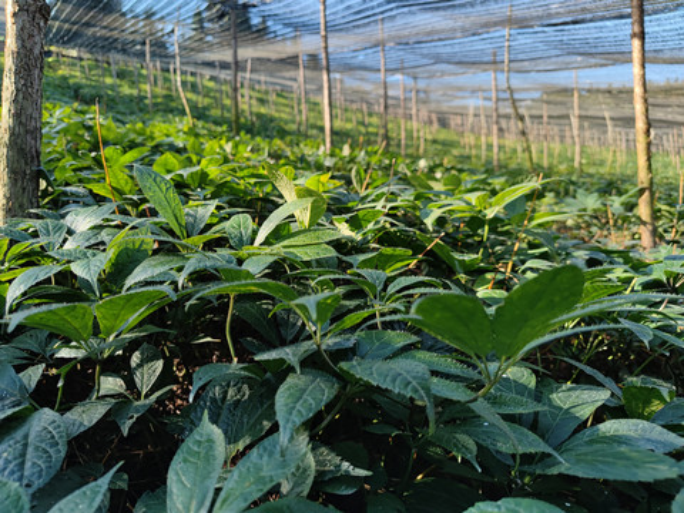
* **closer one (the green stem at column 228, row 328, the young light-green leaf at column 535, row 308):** The young light-green leaf.
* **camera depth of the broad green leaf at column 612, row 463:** 58.7 centimetres.
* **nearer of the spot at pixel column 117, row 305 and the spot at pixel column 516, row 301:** The spot at pixel column 516, row 301.
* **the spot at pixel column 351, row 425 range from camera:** 83.5 centimetres.
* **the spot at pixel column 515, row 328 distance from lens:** 54.3 centimetres.
